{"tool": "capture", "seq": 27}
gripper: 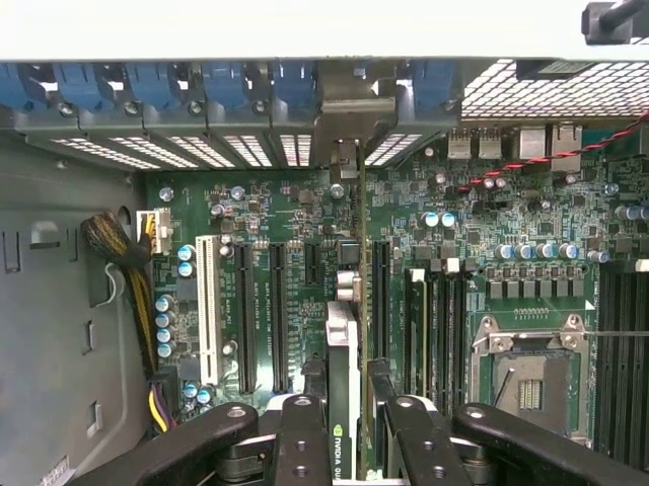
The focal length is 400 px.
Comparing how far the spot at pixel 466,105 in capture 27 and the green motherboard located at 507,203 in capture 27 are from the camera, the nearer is the spot at pixel 466,105 in capture 27.
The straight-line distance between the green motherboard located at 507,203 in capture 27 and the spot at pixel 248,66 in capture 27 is 18.0 centimeters.
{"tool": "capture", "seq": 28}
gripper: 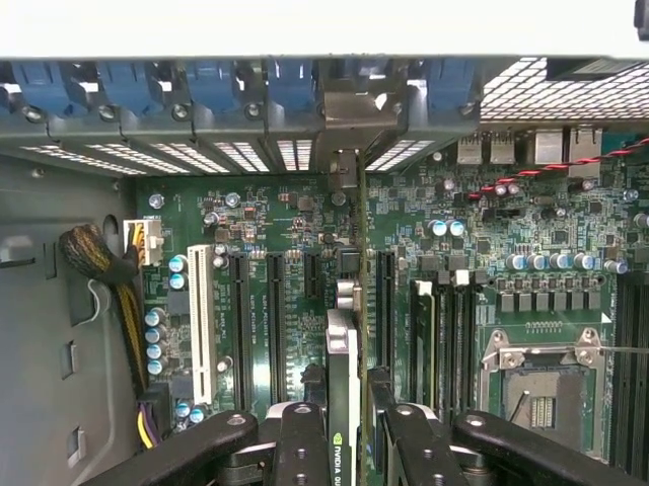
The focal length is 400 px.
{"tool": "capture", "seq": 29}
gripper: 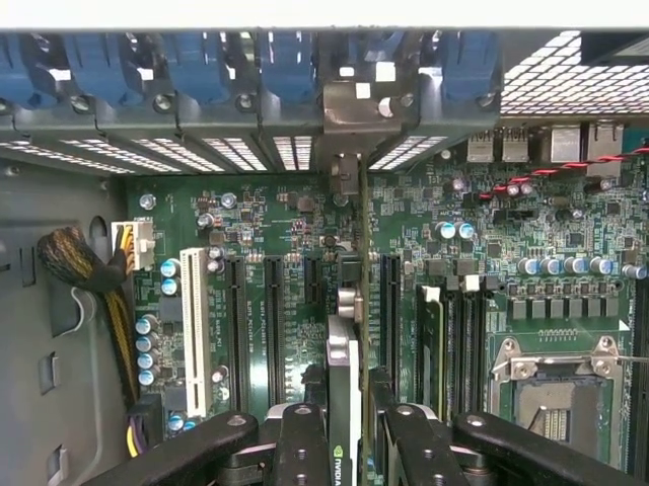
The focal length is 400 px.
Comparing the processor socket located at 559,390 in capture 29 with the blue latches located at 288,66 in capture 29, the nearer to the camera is the blue latches.
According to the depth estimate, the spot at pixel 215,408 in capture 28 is 22.7 centimeters from the camera.
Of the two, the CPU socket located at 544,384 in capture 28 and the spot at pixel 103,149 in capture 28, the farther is the CPU socket located at 544,384 in capture 28.
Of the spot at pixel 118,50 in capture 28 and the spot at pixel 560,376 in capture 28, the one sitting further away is the spot at pixel 560,376 in capture 28.
